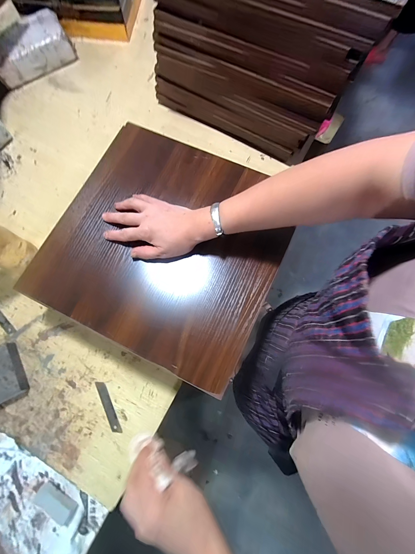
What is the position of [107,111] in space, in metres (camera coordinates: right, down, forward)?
(-0.267, -0.430, 0.618)

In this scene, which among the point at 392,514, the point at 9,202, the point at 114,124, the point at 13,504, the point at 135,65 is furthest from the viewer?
the point at 135,65

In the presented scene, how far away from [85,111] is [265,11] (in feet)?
1.580

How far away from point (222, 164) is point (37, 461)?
640mm

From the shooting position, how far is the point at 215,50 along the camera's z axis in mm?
456

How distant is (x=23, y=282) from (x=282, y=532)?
1726 mm

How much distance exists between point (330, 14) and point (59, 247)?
524 millimetres

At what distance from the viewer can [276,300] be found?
1.308 m

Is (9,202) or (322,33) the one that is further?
(9,202)

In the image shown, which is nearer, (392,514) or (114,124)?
(392,514)

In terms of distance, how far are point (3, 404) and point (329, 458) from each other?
0.538 m

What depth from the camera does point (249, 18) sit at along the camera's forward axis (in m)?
0.396

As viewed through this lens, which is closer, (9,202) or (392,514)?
(392,514)

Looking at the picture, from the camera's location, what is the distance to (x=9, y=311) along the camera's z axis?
445 mm

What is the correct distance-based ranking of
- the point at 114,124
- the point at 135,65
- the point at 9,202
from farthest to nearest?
1. the point at 135,65
2. the point at 114,124
3. the point at 9,202

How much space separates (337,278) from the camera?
229mm

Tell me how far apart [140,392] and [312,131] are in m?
0.612

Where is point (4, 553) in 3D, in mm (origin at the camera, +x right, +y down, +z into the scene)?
(-340, 464, 326)

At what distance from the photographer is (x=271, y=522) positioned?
3.717 feet

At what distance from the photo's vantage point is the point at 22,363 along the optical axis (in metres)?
0.417

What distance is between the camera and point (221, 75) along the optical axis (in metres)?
0.484

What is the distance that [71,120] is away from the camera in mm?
616

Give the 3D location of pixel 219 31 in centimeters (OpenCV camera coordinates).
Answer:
(1.8, -42.5, 43.2)
